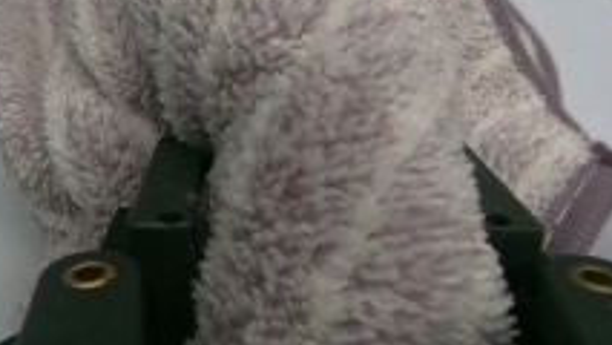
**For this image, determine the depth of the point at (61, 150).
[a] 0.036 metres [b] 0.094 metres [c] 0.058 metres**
[b] 0.094 metres

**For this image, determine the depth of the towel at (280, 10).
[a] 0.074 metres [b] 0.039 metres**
[a] 0.074 metres

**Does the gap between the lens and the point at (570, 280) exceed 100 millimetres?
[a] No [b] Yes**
[a] No

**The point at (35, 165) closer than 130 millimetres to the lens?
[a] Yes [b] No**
[a] Yes

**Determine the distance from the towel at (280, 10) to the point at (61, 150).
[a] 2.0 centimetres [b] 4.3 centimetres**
[b] 4.3 centimetres

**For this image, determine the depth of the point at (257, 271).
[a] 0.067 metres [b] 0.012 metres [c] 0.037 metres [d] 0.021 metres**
[a] 0.067 metres

